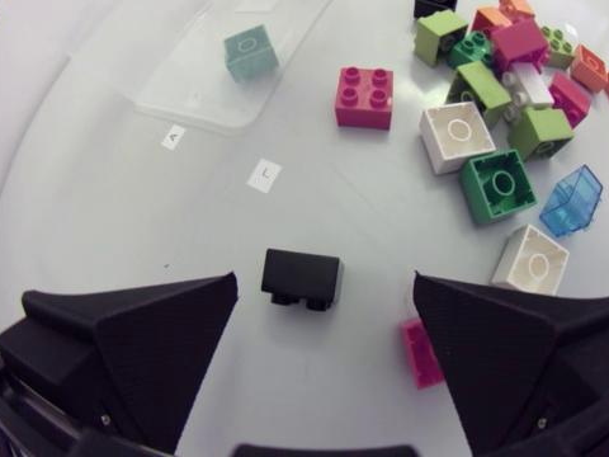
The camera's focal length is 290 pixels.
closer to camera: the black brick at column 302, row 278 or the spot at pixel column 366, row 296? the black brick at column 302, row 278
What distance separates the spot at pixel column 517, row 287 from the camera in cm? 10.6 cm
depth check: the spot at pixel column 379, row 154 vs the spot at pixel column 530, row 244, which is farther the spot at pixel column 379, row 154
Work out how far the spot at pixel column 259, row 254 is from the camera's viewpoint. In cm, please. 15.7 cm
